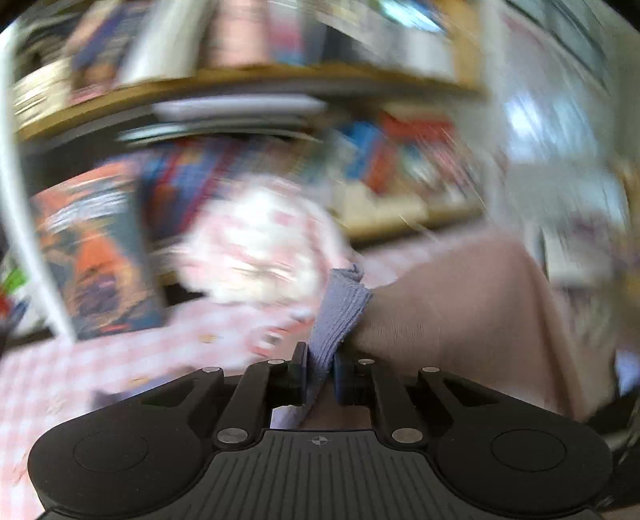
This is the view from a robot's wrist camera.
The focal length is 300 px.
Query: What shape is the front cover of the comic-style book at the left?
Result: It is rectangular.
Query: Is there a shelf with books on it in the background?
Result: Yes, there is
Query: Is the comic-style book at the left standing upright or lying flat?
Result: Standing upright, leaning back
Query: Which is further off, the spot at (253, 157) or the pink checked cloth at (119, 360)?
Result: the spot at (253, 157)
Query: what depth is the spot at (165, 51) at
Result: about 25.2 cm
